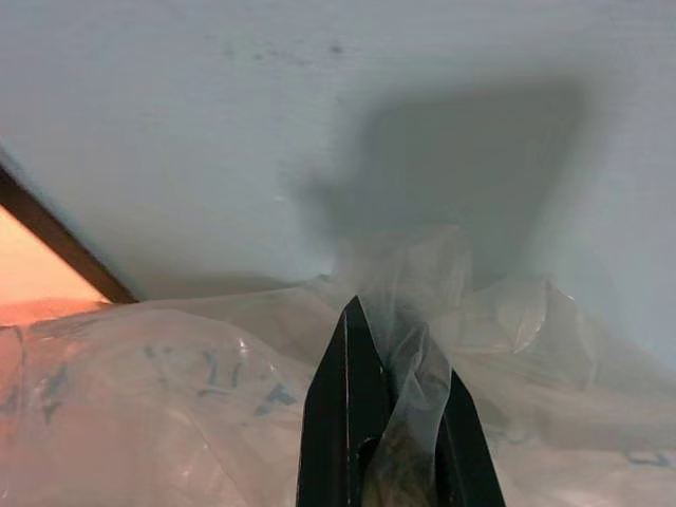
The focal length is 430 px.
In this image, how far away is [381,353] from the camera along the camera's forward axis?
0.085 m

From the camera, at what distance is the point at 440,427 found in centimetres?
7.0

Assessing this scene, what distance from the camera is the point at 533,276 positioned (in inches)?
5.32

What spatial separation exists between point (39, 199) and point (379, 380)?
0.629 feet

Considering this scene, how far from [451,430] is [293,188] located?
10.0 cm

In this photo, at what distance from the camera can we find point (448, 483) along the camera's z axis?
0.064 m

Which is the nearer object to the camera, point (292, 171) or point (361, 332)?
point (361, 332)

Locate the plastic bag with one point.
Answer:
(160,392)

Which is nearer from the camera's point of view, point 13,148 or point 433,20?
point 433,20

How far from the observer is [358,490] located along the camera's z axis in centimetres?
6.2

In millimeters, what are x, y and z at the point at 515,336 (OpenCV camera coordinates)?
(54, 27, 131)

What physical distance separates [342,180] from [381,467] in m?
0.090

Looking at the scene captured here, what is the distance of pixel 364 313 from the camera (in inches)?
3.71

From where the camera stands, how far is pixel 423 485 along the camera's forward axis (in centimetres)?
6.7

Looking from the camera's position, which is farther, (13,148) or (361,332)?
(13,148)

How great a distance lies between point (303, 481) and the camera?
0.062m

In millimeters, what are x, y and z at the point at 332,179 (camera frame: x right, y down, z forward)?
(-2, -22, 139)
